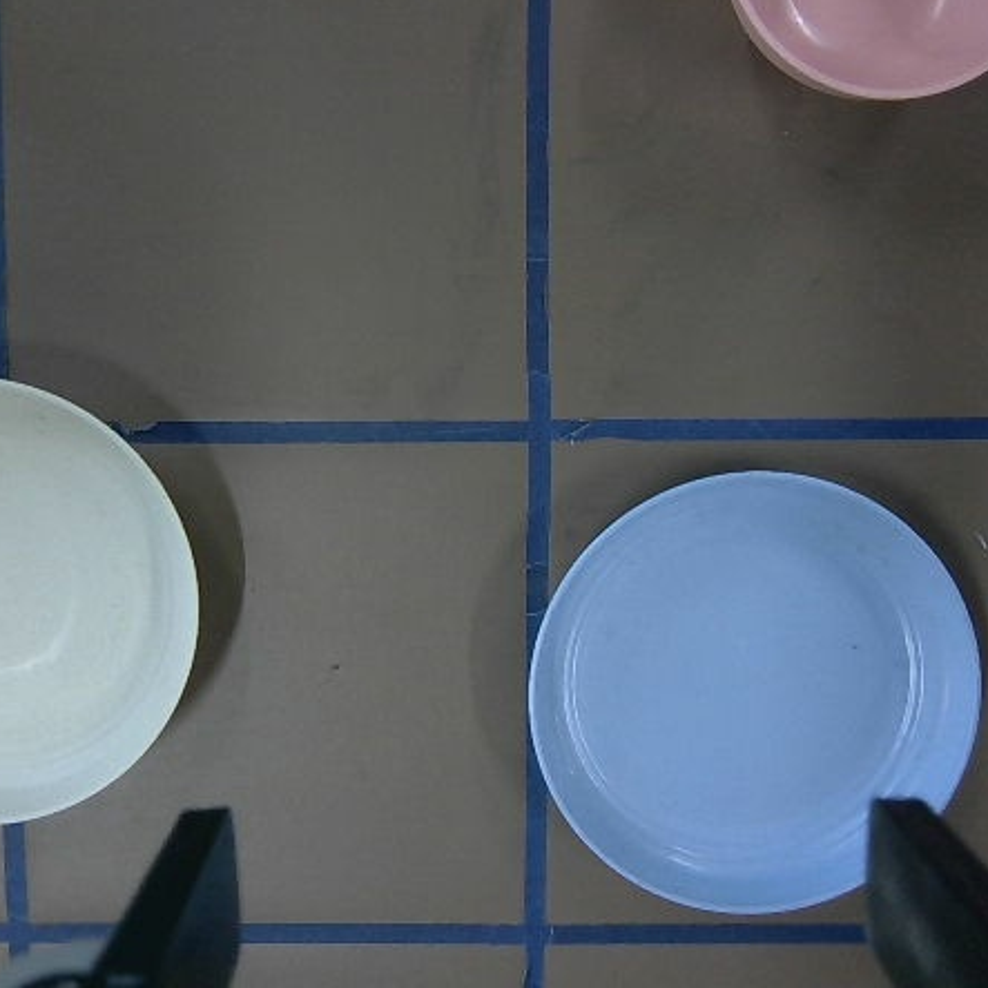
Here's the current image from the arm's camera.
<question>how far do the fingers have to go forward to get to the pink plate near (877, 7)</question>
<answer>32.1 centimeters</answer>
<question>need to line up on the pink plate near (877, 7), how much each way</question>
<answer>Right 16.7 centimeters; up 21.9 centimeters</answer>
<question>What about the blue plate near (759, 659), within 15 centimeters of the jaw tips? Yes or no?</question>
<answer>No</answer>
